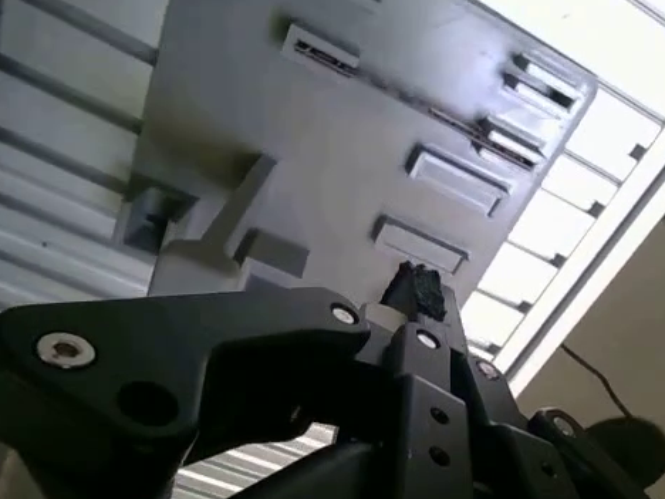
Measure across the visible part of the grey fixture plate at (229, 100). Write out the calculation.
Real size ≈ 21.4 cm
Edges: (161, 51), (531, 194)
Apparent size = √((531 − 161)² + (194 − 51)²) = 397 px
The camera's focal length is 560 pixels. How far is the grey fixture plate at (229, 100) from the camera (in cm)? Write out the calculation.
Depth = focal length × real size ÷ apparent size = 560 × 21.4 ÷ 397 = 30.2 cm
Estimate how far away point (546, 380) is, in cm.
141.0
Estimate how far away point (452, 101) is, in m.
0.302
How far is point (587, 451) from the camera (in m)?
0.109
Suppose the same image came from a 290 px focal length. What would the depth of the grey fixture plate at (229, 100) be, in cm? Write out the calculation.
Depth = focal length × real size ÷ apparent size = 290 × 21.4 ÷ 397 = 15.6 cm
